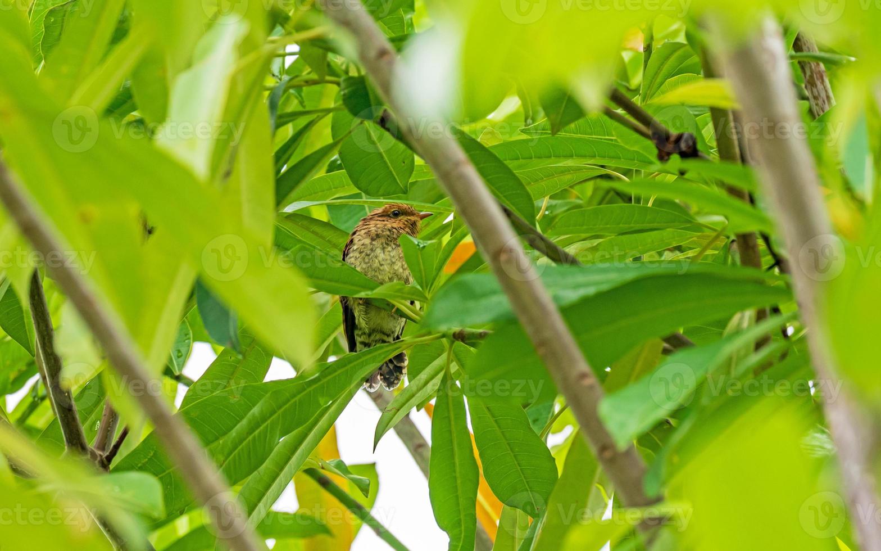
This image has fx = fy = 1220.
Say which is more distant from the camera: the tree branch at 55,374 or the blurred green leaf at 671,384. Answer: the tree branch
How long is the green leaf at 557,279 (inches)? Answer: 9.5 inches
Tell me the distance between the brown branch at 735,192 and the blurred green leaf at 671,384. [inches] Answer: 10.9 inches
